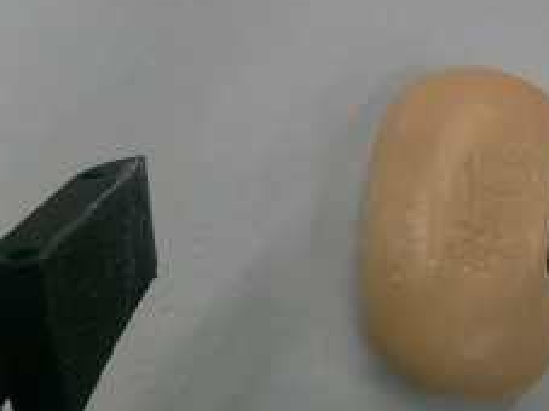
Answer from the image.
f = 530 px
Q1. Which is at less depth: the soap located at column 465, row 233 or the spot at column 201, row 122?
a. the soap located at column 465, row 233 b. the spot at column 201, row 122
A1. a. the soap located at column 465, row 233

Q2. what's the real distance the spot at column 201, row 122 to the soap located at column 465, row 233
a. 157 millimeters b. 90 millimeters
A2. b. 90 millimeters

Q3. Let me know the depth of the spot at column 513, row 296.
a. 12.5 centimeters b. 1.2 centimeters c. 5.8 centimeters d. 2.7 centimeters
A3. a. 12.5 centimeters

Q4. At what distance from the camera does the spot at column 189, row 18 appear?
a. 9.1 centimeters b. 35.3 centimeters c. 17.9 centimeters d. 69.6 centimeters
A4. c. 17.9 centimeters

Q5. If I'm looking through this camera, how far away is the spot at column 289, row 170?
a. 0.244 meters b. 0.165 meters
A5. b. 0.165 meters

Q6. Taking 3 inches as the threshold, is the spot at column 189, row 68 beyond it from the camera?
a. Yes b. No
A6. a. Yes

